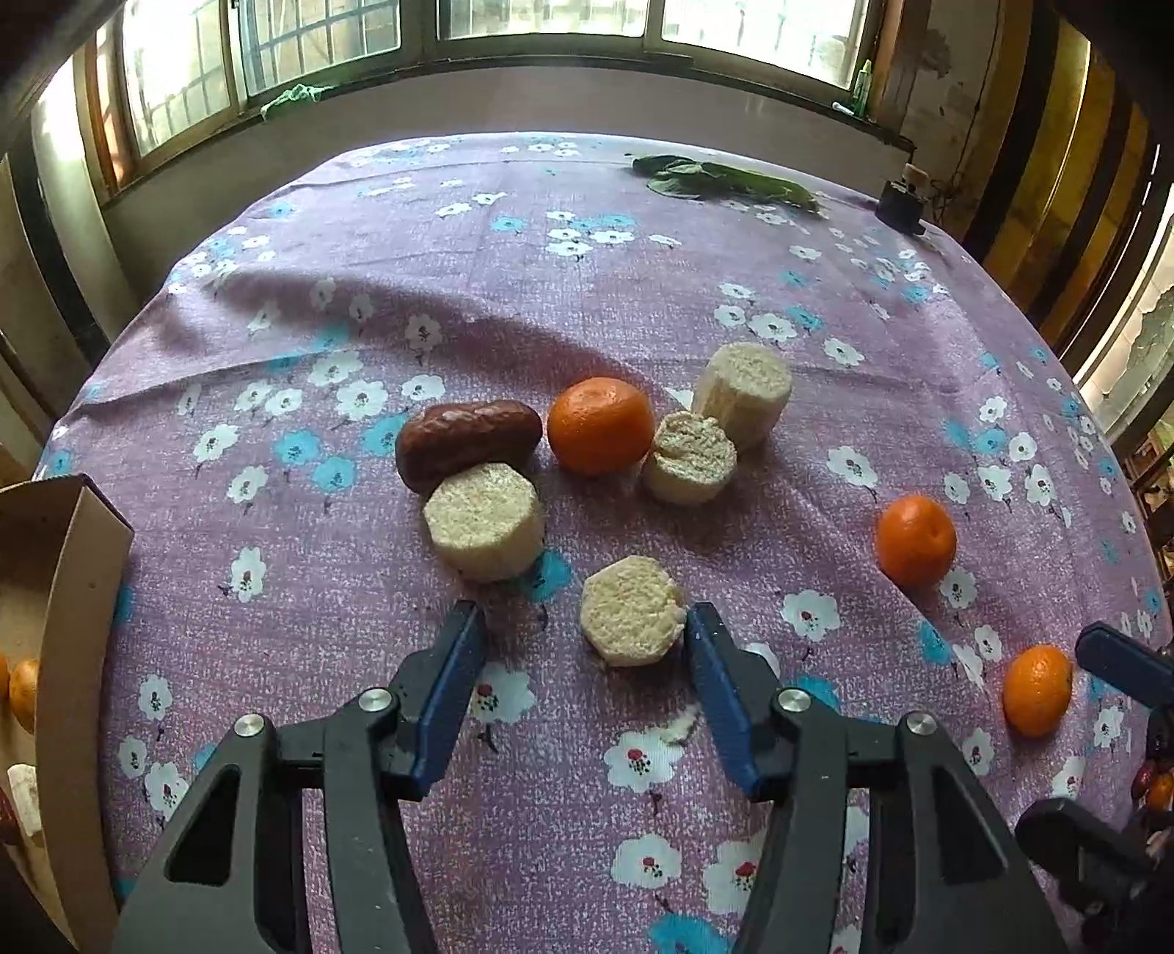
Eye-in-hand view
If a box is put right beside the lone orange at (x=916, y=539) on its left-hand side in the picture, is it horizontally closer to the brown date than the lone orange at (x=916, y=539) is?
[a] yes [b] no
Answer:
a
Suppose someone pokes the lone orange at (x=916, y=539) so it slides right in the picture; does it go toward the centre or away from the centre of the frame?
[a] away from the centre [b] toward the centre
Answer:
a
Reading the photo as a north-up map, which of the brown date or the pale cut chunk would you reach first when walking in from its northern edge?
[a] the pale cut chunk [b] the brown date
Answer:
b
